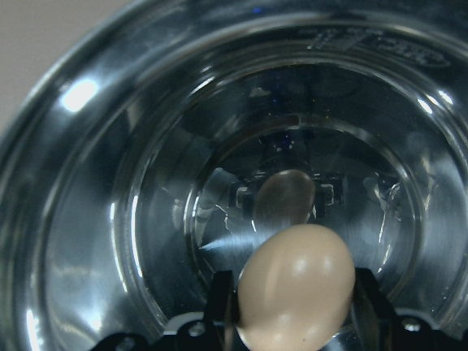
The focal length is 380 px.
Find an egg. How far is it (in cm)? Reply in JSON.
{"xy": [295, 288], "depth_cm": 12.8}
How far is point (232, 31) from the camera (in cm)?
12.5
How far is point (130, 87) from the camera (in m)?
0.126
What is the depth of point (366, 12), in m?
0.125
